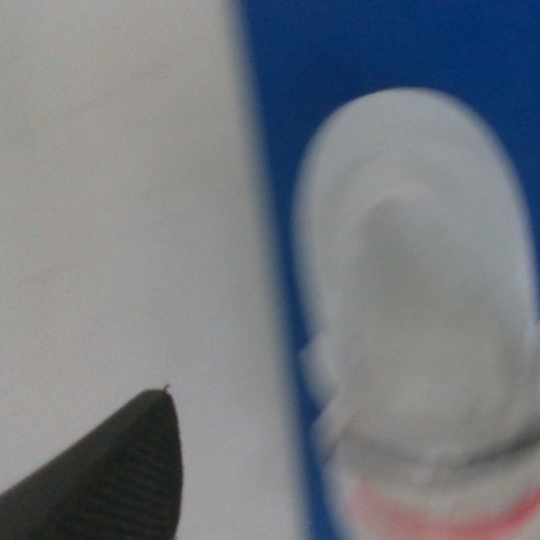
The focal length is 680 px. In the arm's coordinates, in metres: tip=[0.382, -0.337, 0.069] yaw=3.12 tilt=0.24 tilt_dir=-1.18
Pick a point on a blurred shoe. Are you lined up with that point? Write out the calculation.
Blurred shoe: at (425, 300)
Going straight down, the gripper lands at: (402, 367)
Gap right in the picture: about 0.006 m
Gap up in the picture: about 0.015 m
Picture right, in the arm's axes = (cos(yaw), sin(yaw)) = (cos(3.12), sin(3.12)) = (-1.000, 0.022)
Picture up, in the arm's axes = (-sin(yaw), cos(yaw)) = (-0.022, -1.000)
Move = gap right * picture right + gap up * picture up = 0.006 * (-1.000, 0.022) + 0.015 * (-0.022, -1.000) = (-0.006, -0.015) m
Goal = tip + move = (0.382, -0.337) + (-0.006, -0.015) = (0.376, -0.352) m
Distance to move = sqrt((-0.006)^2 + (-0.015)^2) = 0.016 m
Lined up (within 0.02 m)? 0.016 < 0.02, so yes
